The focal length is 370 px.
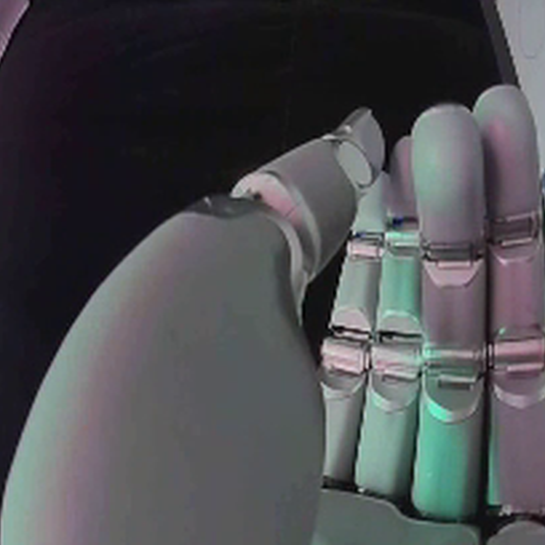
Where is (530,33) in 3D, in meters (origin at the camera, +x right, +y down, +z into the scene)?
(0.243, -0.184, 0.262)

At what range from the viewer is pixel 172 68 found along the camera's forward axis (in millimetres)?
840

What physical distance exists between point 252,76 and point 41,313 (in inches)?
25.37

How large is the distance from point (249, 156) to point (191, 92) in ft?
0.773

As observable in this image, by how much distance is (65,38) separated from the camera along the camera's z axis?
3.470 feet

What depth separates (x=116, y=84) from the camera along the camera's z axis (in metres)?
0.885

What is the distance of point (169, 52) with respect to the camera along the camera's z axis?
863mm

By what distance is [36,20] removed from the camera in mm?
1197

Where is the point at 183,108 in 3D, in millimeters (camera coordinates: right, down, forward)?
(-206, -301, 783)

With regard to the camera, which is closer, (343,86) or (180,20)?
(343,86)

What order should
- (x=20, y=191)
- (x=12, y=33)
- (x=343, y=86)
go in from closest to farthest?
(x=343, y=86) → (x=20, y=191) → (x=12, y=33)

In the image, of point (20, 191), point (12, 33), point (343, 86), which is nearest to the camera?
point (343, 86)

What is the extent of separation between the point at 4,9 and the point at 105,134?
1137 millimetres

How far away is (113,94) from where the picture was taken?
0.872 meters

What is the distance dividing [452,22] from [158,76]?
2.367 ft

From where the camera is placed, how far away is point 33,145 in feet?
3.014

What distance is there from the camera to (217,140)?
0.727 metres

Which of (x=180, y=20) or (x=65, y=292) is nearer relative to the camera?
(x=65, y=292)

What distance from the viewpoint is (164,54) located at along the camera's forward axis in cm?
86.6

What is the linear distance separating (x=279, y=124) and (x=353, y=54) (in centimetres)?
21.6

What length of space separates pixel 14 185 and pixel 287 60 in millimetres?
816

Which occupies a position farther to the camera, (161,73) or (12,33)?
(12,33)

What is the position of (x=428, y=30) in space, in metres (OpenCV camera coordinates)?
(0.351, -0.441, 0.705)
